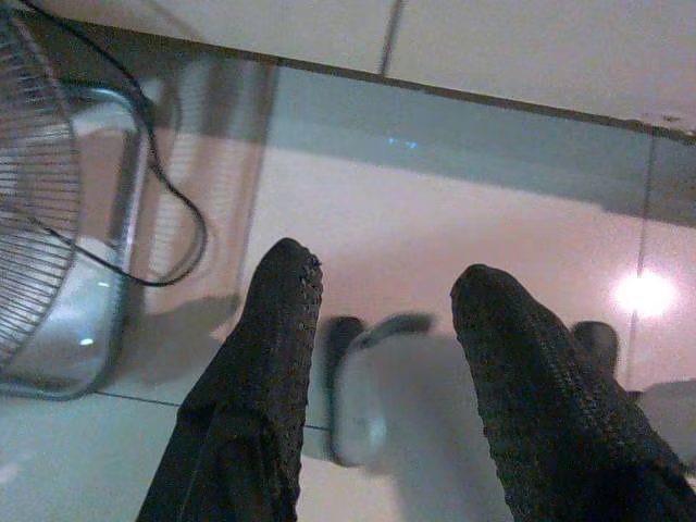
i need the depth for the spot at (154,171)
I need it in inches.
24.7 in or so.
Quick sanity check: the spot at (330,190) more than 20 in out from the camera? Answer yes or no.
Yes.
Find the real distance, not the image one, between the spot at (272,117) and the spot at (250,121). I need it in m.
Straight line: 0.032 m.
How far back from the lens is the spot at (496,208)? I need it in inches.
It's 25.5 in away.
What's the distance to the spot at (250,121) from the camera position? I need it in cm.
Approximately 64.4 cm.
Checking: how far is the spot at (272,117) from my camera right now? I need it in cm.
It's 64.5 cm away.
